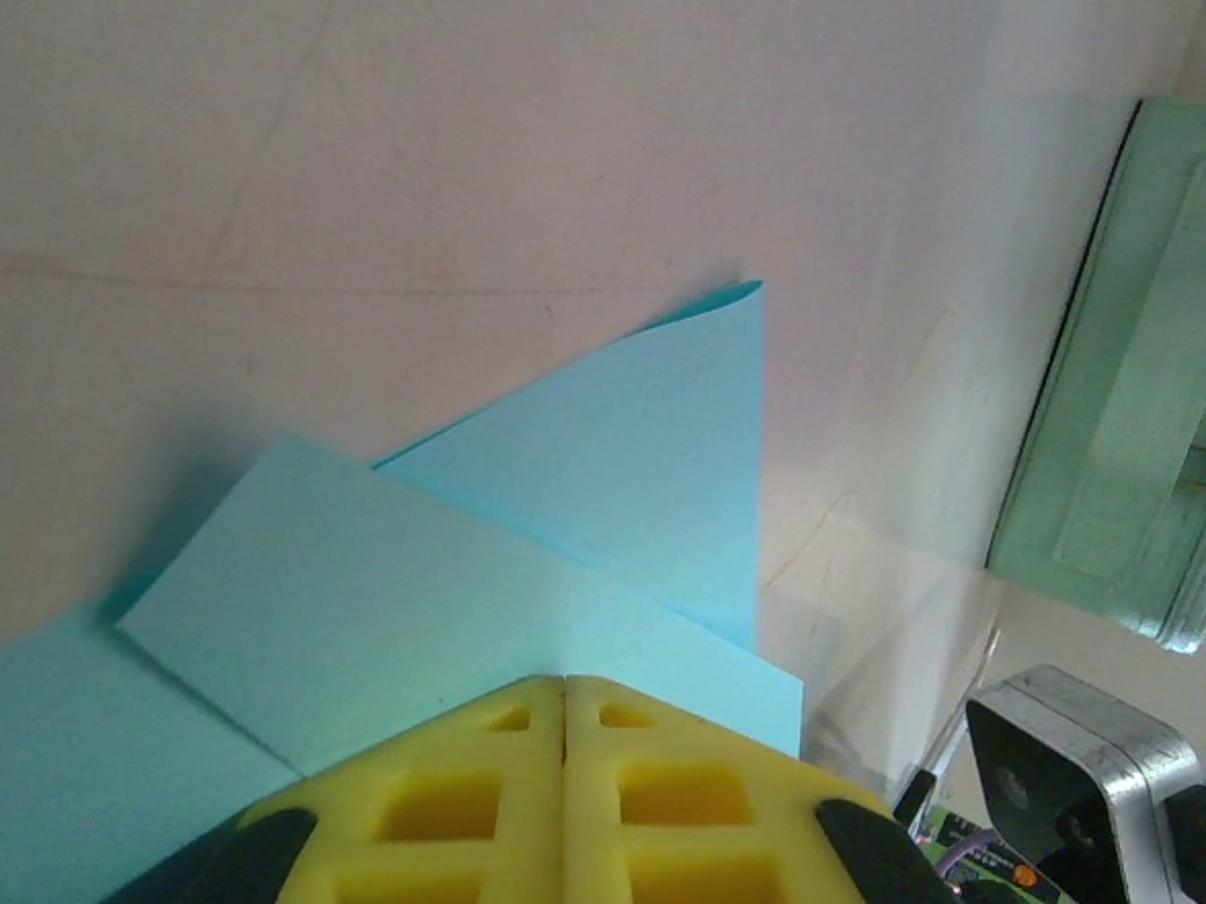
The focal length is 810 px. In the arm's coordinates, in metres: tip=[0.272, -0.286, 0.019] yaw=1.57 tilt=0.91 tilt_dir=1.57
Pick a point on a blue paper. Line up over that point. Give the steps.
Blue paper: pixel (624, 462)
Going straight down, the gripper lands at: (536, 702)
Gap right in the image ≈ 0.015 m
Gap up in the image ≈ 0.027 m
Image right, in the arm's axes = (cos(yaw), sin(yaw)) = (cos(1.57), sin(1.57)) = (0.001, 1.000)
Image up, in the arm's axes = (-sin(yaw), cos(yaw)) = (-1.000, 0.001)
Move = gap right × image right + gap up × image up = 0.015 × (0.001, 1.000) + 0.027 × (-1.000, 0.001) = (-0.027, 0.015) m
New position = tip + move = (0.272, -0.286) + (-0.027, 0.015) = (0.245, -0.271) m
Distance to move = √((-0.027)² + 0.015²) = 0.031 m
Lined up before moving (within 0.02 m)? 0.031 ≥ 0.02, so no
